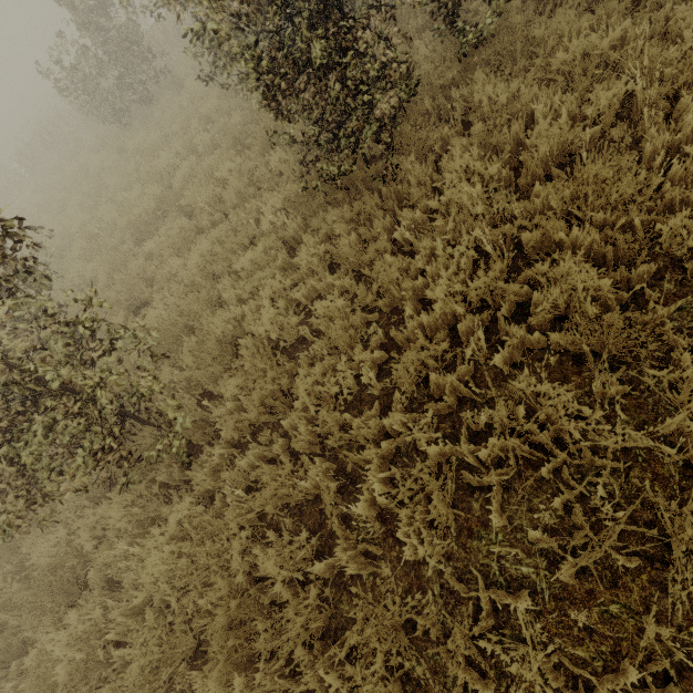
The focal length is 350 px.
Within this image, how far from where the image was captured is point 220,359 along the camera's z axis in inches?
194

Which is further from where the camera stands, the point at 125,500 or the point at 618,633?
the point at 125,500

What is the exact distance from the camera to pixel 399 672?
2.50 m

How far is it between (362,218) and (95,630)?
5.67 m

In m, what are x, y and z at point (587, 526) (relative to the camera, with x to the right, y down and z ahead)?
(1.69, 1.26, 2.49)

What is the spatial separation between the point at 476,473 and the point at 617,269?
2134 millimetres

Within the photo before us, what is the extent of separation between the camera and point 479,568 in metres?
2.78

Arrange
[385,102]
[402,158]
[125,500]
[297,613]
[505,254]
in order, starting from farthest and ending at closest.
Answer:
[402,158], [125,500], [385,102], [505,254], [297,613]

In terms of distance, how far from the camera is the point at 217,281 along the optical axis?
6.09 meters

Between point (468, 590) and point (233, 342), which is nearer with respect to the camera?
point (468, 590)

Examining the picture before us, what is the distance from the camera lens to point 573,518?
8.42 ft

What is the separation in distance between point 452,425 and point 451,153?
11.6ft

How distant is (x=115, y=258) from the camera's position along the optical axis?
311 inches

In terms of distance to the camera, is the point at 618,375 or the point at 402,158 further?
the point at 402,158

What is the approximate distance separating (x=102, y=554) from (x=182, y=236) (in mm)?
5494

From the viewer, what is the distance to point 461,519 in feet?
9.80

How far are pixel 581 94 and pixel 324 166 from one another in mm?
3069

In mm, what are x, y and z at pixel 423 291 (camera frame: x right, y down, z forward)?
(890, -634, 4078)

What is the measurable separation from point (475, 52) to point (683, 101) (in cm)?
272

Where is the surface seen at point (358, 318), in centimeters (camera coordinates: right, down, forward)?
(14, -34, 423)

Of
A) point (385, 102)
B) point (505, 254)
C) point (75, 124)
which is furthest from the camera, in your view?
point (75, 124)

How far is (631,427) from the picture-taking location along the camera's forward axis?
271cm

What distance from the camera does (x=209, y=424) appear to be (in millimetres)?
4918
